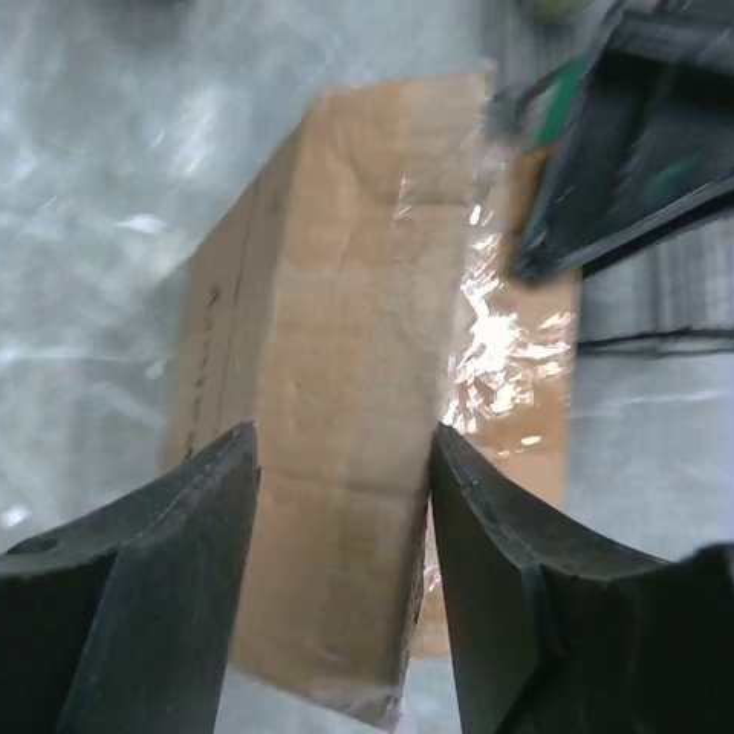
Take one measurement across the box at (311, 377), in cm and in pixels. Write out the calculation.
True size: about 15.2 cm
Endpoints: (267, 682), (354, 89)
Size in the image = sqrt((354 - 267)^2 + (682 - 89)^2) = 599 px
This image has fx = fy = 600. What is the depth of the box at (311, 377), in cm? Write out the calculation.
Depth = focal length * true size / size in the image = 600 * 15.2 / 599 = 15.2 cm
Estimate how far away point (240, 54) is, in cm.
39.4
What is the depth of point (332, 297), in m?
0.15
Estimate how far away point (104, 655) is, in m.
0.06
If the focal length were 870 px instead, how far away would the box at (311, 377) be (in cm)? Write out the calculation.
Depth = focal length * true size / size in the image = 870 * 15.2 / 599 = 22.1 cm
